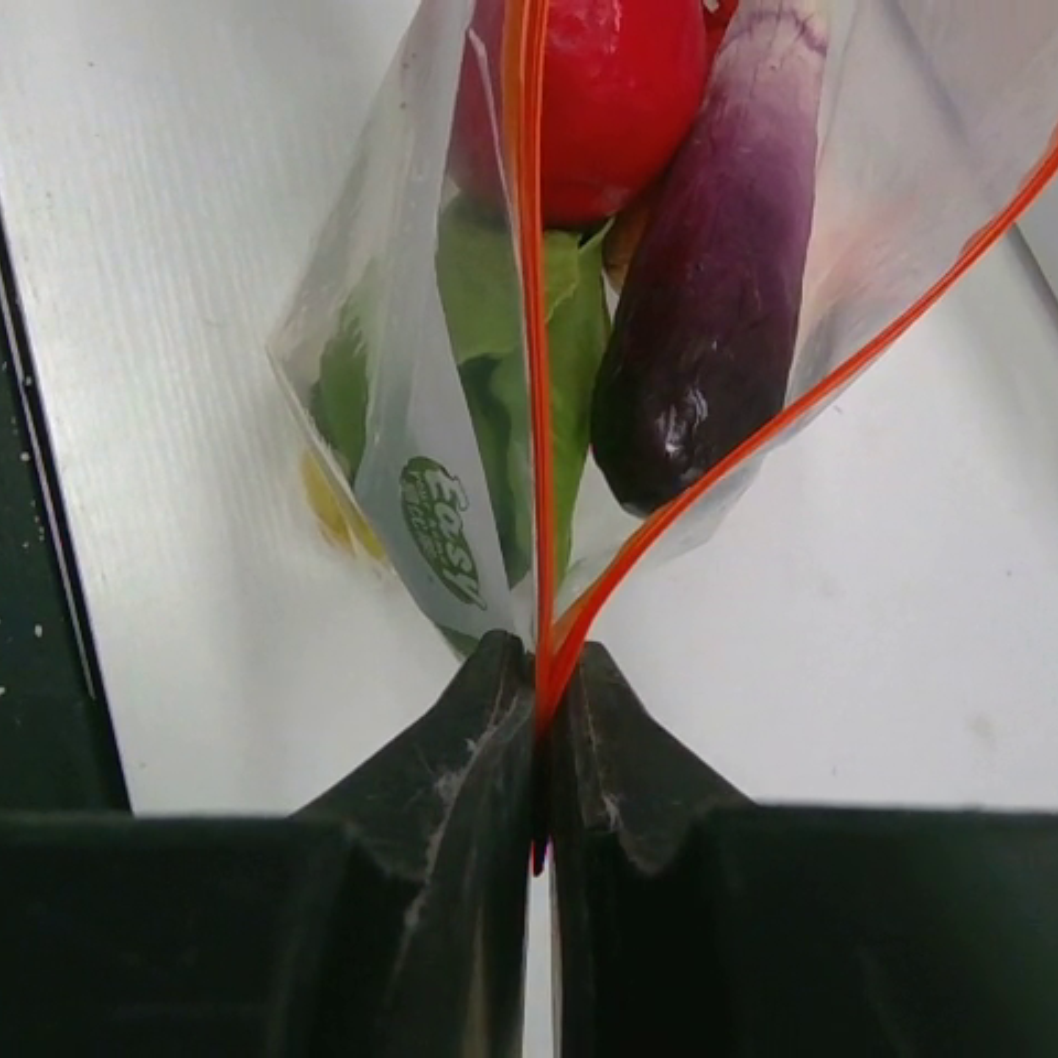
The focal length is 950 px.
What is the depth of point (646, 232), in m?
0.215
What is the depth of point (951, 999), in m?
0.029
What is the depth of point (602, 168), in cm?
20.9
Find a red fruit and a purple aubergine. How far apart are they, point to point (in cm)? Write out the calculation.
Red fruit: at (627, 45), depth ≈ 20.0 cm
Purple aubergine: at (706, 320), depth ≈ 20.0 cm
Difference in the image plane ≈ 6.1 cm
Depth difference = 20.0 − 20.0 = 0.0 cm
Straight-line distance = √(difference in the image plane² + depth difference²) = √(6.1² + 0.0²) = 6.1 cm
